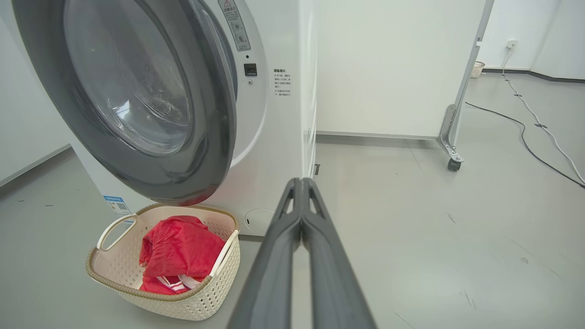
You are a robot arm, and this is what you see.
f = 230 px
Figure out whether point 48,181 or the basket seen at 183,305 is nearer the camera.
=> The basket seen at 183,305
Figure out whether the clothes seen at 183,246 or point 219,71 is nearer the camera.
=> Point 219,71
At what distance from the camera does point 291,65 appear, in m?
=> 0.379 m
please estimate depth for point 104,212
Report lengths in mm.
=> 797 mm
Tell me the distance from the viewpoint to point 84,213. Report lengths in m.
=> 0.802 m
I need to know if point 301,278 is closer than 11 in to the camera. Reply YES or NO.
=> NO
